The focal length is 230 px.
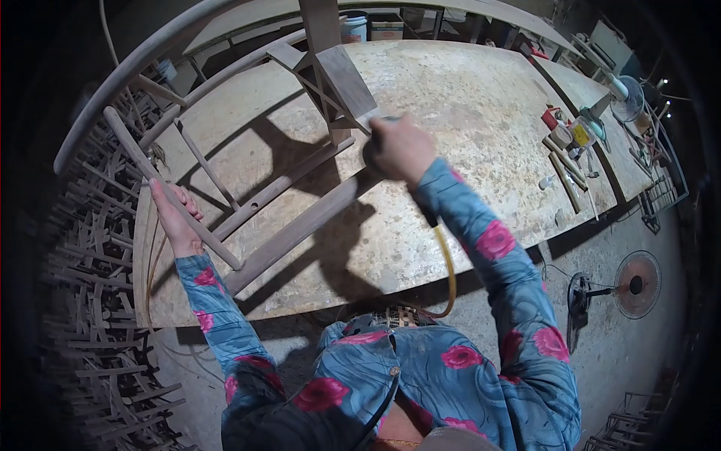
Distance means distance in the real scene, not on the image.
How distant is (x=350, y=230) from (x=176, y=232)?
0.456 metres

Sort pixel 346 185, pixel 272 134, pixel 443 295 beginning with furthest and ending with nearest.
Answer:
pixel 443 295 > pixel 272 134 > pixel 346 185

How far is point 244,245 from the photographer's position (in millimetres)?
628

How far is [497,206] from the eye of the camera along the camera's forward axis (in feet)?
2.115

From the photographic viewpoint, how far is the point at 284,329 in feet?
4.059

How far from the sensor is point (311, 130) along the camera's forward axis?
74.4 cm

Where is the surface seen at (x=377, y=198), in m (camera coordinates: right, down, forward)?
(0.054, -0.096, 0.663)

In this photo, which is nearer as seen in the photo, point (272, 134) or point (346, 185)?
point (346, 185)

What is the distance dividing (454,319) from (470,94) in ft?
3.938

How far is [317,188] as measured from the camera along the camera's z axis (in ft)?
2.254

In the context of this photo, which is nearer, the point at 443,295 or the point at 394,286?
the point at 394,286

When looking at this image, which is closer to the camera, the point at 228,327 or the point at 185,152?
the point at 228,327

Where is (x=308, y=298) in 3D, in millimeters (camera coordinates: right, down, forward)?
(-135, 177, 592)

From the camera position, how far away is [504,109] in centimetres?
76.4

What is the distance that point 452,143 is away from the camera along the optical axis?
714mm

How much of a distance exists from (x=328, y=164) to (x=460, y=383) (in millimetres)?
670

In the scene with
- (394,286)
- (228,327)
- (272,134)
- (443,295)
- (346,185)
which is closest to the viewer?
(228,327)

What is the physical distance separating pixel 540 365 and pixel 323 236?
0.580m

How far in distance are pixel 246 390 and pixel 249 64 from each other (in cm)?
76.3

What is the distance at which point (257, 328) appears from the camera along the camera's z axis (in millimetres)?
1269

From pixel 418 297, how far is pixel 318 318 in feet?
1.901

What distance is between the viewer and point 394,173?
310 mm

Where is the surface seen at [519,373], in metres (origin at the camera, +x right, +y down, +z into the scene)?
(0.167, 0.148, 0.164)
